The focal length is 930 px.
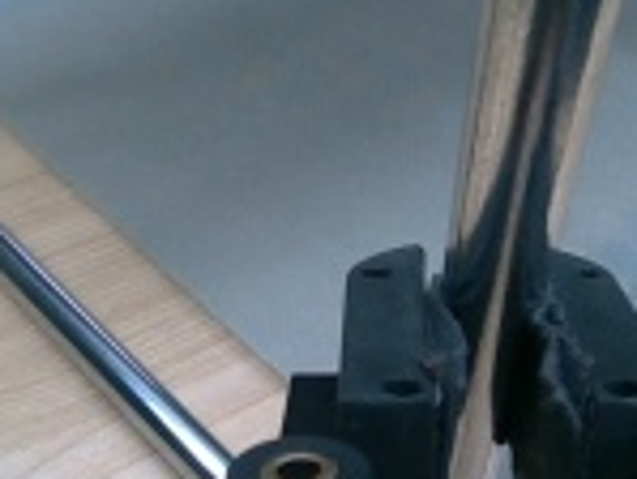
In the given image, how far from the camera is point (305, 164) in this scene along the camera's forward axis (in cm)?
25.4

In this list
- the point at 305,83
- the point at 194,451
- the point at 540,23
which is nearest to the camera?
the point at 540,23

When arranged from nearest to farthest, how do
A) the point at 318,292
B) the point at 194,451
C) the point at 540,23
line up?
the point at 540,23 < the point at 194,451 < the point at 318,292

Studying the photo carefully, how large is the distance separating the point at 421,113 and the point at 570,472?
20.3cm

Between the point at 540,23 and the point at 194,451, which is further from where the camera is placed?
the point at 194,451

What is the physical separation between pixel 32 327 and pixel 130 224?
0.123ft

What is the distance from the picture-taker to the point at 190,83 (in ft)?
0.91

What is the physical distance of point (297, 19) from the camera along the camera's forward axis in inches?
12.00

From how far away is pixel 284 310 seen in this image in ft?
0.71

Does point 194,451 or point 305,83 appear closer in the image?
point 194,451

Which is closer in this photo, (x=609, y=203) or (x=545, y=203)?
(x=545, y=203)

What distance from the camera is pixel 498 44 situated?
76 millimetres

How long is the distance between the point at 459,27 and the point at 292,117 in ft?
0.24

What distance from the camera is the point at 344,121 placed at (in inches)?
10.52

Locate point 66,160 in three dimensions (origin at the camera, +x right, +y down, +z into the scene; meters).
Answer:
(-0.067, -0.021, 0.253)

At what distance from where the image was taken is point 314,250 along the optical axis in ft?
0.76

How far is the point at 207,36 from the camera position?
0.973 feet

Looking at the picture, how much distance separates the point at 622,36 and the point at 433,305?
0.24 m

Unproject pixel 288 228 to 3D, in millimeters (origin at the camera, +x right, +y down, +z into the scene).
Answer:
(-7, -3, 237)

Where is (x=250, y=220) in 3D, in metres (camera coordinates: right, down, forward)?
(-0.017, -0.005, 0.238)

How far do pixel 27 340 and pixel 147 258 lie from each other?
0.114 ft

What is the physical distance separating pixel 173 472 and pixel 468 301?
113 mm

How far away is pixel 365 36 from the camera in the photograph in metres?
0.30
